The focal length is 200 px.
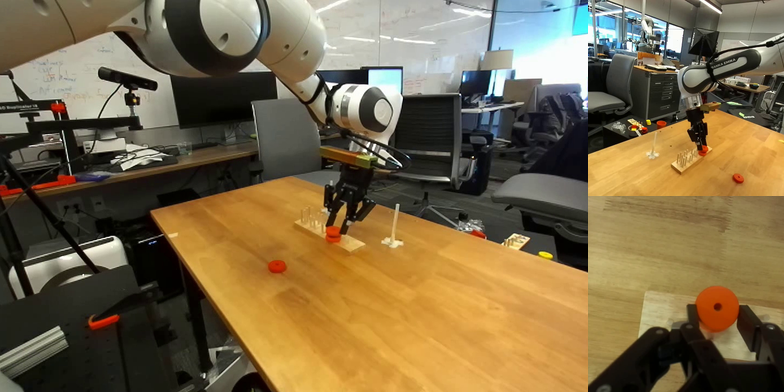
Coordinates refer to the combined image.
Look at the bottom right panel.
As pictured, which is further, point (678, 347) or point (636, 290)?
point (636, 290)

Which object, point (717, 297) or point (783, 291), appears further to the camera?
point (783, 291)

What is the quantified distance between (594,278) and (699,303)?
10.9cm

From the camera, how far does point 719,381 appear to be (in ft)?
0.24

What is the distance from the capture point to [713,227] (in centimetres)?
21.9

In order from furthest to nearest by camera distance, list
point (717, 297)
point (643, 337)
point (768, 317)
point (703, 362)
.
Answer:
point (768, 317) > point (717, 297) > point (643, 337) > point (703, 362)

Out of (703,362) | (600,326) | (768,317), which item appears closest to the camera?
(703,362)

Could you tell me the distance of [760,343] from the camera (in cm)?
11.9

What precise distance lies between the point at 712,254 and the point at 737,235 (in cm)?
3.7

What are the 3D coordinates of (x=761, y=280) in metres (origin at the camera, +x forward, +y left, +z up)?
(0.217, -0.081, 0.014)

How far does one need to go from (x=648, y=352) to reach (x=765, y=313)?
15.2 centimetres

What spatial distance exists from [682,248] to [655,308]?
0.07 m

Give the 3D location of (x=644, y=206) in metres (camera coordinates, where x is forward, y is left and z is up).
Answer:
(0.213, 0.045, 0.094)

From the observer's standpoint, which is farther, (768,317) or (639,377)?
(768,317)

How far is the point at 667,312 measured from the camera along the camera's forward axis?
19.9 centimetres

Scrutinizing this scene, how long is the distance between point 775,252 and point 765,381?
0.17 metres

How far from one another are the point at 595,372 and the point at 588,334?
0.116ft

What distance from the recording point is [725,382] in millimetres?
73

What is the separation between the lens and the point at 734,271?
0.705 ft

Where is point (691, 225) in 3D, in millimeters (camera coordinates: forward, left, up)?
(216, -6, 74)

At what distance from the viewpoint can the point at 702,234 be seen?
217 millimetres

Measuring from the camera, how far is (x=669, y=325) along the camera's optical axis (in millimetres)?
196

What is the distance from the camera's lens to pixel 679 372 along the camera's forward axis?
0.629 feet
